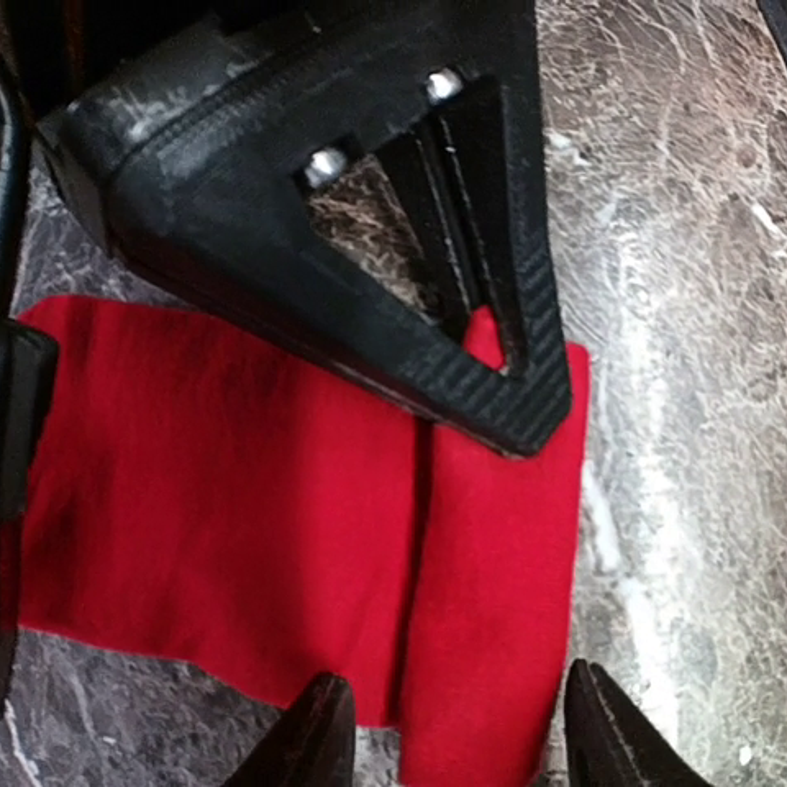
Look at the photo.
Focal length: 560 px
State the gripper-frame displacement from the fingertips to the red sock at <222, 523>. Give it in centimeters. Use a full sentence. Along the gripper's own axes, the red sock at <222, 523> is offset from the fingertips by 4.9 centimeters to the left, 1.5 centimeters up and 2.8 centimeters forward.
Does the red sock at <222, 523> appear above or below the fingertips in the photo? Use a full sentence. In the photo, the red sock at <222, 523> is above the fingertips.
